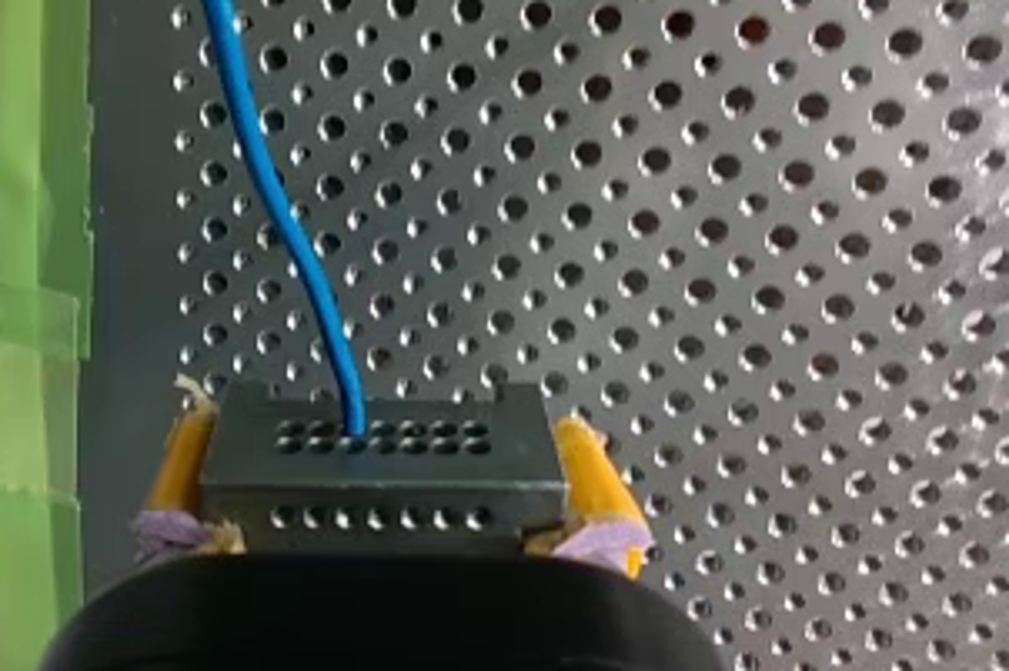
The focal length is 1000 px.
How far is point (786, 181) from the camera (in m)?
0.300
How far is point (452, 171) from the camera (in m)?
0.318
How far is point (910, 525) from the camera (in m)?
0.330
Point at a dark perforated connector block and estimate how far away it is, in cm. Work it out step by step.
Position in the image: (449, 482)
Edge pixels: (205, 468), (559, 472)
Size in pixels = sqrt((559 - 205)^2 + (472 - 468)^2) = 354 px
Real size ≈ 4.3 cm
Depth = focal length * real size / size in pixels = 1000 * 4.3 / 354 = 12.1 cm
